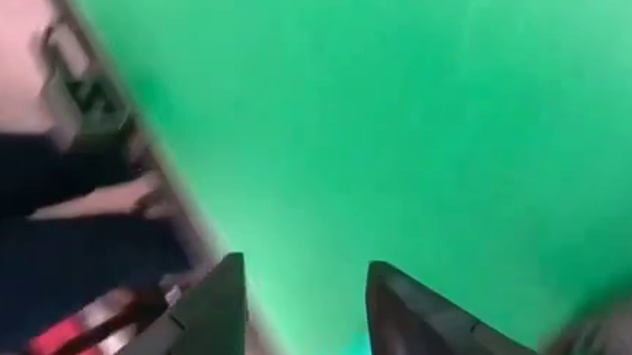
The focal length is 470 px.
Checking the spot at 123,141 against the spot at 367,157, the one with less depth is the spot at 367,157.
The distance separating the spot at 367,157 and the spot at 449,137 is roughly 0.046 m.
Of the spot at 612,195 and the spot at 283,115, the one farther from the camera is the spot at 283,115.
